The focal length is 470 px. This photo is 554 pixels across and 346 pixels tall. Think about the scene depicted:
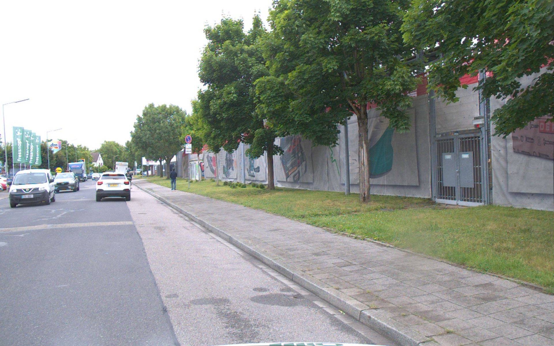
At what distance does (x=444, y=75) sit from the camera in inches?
355

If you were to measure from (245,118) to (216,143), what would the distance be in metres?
2.08

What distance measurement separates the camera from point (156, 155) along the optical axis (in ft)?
209

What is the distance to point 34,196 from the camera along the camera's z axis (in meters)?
23.0

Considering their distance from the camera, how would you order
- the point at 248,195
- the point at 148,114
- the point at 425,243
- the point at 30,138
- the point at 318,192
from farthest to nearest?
the point at 148,114 > the point at 30,138 > the point at 248,195 > the point at 318,192 > the point at 425,243

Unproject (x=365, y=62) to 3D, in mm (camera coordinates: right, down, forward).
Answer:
(2559, -3143, 14282)

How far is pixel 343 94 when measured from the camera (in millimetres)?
15191

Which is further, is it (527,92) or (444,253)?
(527,92)

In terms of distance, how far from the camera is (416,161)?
16173mm

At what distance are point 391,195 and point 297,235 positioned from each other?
817cm

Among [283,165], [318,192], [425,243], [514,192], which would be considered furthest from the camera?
[283,165]

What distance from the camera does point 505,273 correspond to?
5986 mm

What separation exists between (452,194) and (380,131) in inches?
183

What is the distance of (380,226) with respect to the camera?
32.4ft

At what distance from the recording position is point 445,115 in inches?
578

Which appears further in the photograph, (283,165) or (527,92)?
(283,165)

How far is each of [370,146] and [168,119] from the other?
49635 millimetres

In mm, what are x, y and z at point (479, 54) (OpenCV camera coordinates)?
(3766, -2103, 8864)

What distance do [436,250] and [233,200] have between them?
14.0 m

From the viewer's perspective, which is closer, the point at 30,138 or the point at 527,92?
the point at 527,92

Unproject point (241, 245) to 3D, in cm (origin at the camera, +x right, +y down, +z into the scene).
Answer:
(-85, 151, 979)

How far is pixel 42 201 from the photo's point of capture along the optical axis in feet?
76.6

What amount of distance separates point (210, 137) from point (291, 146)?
5.34 meters
